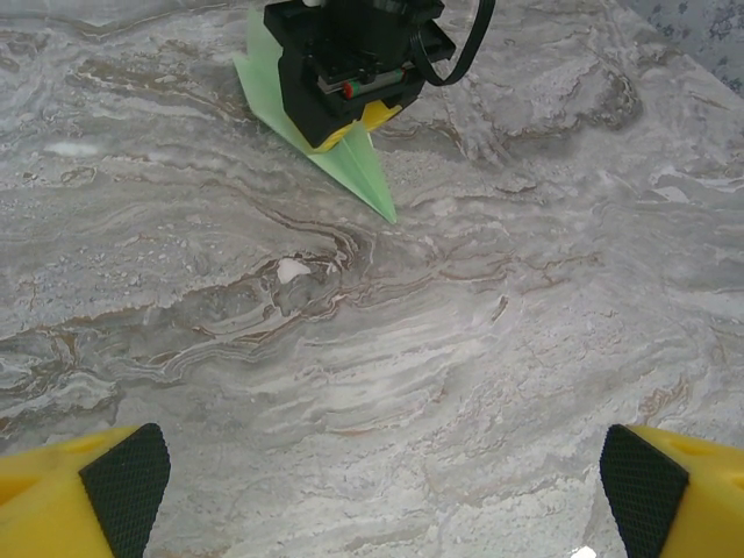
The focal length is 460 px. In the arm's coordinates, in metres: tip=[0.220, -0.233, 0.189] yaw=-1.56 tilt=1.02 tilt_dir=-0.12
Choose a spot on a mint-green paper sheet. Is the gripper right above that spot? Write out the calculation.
Mint-green paper sheet: pixel (352, 162)
Going straight down, the gripper lands at: (317, 518)
Error right in the picture ≈ 0.007 m
Error up in the picture ≈ 0.238 m
Picture right, in the arm's axes = (cos(yaw), sin(yaw)) = (cos(-1.56), sin(-1.56)) = (0.011, -1.000)
Picture up, in the arm's axes = (-sin(yaw), cos(yaw)) = (1.000, 0.011)
Move = error right · picture right + error up · picture up = 0.007 · (0.011, -1.000) + 0.238 · (1.000, 0.011) = (0.238, -0.004) m
Target = tip + move = (0.220, -0.233) + (0.238, -0.004) = (0.458, -0.237) m
Length of the move = √(0.238² + (-0.004)²) = 0.238 m
Lined up (within 0.02 m)? 0.238 ≥ 0.02, so no
